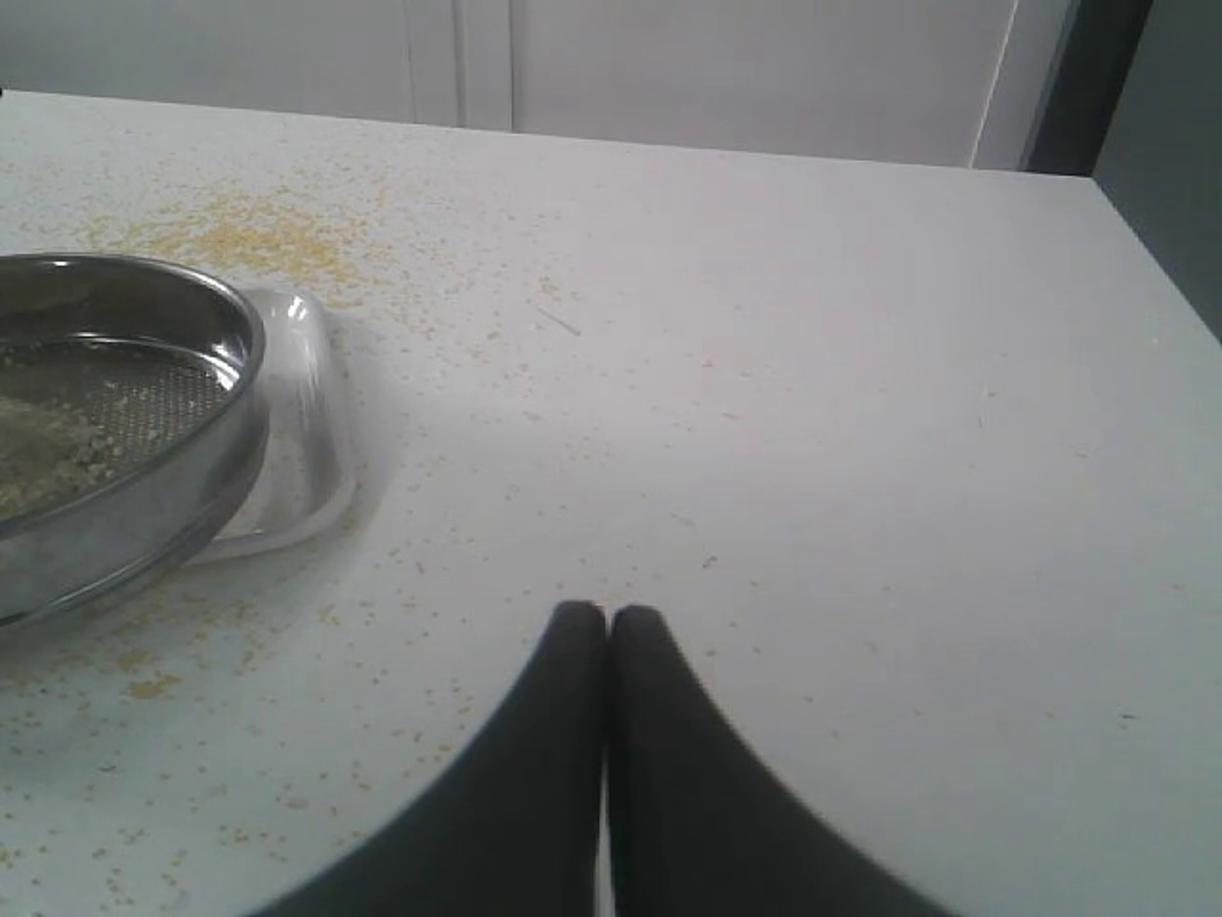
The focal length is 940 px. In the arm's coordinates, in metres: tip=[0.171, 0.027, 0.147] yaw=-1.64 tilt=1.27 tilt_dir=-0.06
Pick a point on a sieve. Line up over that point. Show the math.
Sieve: at (144, 392)
Where the gripper would land: below the picture
Gap right in the picture ~ -0.201 m
Gap up in the picture ~ 0.255 m
Picture right, in the arm's axes = (cos(yaw), sin(yaw)) = (cos(-1.64), sin(-1.64)) = (-0.069, -0.998)
Picture up, in the arm's axes = (-sin(yaw), cos(yaw)) = (0.998, -0.069)
Move = gap right * picture right + gap up * picture up = -0.201 * (-0.069, -0.998) + 0.255 * (0.998, -0.069) = (0.268, 0.183) m
New position = tip + move = (0.171, 0.027) + (0.268, 0.183) = (0.439, 0.210) m
Length of the move = sqrt(0.268**2 + 0.183**2) = 0.325 m
Already lined up (within 0.02 m)? 0.325 >= 0.02, so no
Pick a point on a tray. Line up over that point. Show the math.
Tray: at (316, 449)
Where the gripper would land: below the picture
Gap right in the picture ~ -0.124 m
Gap up in the picture ~ 0.231 m
Picture right, in the arm's axes = (cos(yaw), sin(yaw)) = (cos(-1.64), sin(-1.64)) = (-0.069, -0.998)
Picture up, in the arm's axes = (-sin(yaw), cos(yaw)) = (0.998, -0.069)
Move = gap right * picture right + gap up * picture up = -0.124 * (-0.069, -0.998) + 0.231 * (0.998, -0.069) = (0.239, 0.108) m
New position = tip + move = (0.171, 0.027) + (0.239, 0.108) = (0.410, 0.135) m
Length of the move = sqrt(0.239**2 + 0.108**2) = 0.262 m
Already lined up (within 0.02 m)? 0.262 >= 0.02, so no
